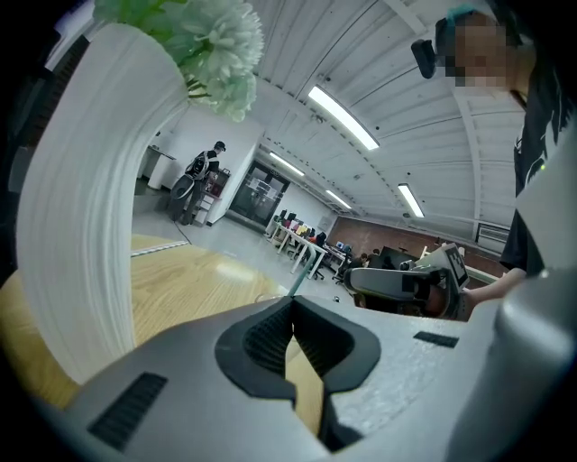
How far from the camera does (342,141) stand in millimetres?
2415

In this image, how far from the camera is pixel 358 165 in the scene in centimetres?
290.1

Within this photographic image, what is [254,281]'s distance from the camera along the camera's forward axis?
39.7cm

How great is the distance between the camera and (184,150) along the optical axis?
2.385 metres

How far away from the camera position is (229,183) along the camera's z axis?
116.81 inches

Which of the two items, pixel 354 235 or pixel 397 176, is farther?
pixel 354 235

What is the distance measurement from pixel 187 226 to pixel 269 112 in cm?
300.0

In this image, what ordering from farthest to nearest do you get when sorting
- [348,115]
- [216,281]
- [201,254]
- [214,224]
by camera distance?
[214,224], [348,115], [201,254], [216,281]

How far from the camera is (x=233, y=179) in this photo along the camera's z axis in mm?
3035

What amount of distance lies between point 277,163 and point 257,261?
11.615ft

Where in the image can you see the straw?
[297, 283]

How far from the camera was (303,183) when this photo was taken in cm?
483.7

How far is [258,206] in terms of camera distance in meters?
4.822

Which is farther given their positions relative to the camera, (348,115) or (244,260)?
(244,260)

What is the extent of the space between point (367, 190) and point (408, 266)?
171.17 inches

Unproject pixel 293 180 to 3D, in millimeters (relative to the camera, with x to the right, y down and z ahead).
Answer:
(115, -1806, 4762)

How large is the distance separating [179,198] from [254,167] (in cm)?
313.7

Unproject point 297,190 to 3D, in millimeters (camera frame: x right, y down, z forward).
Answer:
(282, -1432, 4882)
